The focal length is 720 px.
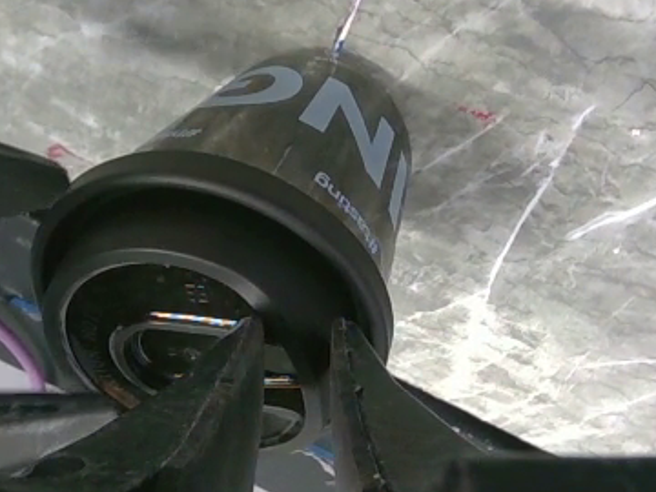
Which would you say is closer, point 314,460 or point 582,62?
point 582,62

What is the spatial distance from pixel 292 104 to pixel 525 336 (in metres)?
0.144

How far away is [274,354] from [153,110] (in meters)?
0.143

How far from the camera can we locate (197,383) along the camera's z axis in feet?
0.348

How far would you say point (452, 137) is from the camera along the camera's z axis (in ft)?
0.770

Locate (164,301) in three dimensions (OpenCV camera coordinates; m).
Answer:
(-0.036, 0.012, 0.156)

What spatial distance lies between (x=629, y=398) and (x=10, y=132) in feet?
0.896

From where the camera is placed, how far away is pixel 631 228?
234 millimetres

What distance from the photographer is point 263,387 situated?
0.538 ft

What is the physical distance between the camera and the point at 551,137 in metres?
0.224

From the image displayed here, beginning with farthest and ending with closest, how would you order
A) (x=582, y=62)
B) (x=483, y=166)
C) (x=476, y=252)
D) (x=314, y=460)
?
(x=314, y=460) > (x=476, y=252) > (x=483, y=166) > (x=582, y=62)

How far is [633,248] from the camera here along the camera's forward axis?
0.239 m

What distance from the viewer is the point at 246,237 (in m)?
0.147

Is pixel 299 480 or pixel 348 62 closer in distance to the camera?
pixel 348 62

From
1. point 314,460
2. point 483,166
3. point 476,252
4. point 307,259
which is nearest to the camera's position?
point 307,259

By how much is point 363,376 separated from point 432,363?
0.197m

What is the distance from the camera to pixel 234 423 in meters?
0.119

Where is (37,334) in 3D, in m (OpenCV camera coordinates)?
(-0.152, 0.046, 0.371)

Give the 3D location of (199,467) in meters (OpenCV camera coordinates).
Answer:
(-0.017, 0.028, 0.092)

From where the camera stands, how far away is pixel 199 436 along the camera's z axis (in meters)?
0.089

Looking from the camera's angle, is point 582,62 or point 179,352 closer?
point 179,352

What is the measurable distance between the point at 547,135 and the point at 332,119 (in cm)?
7.6

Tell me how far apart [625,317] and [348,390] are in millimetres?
182
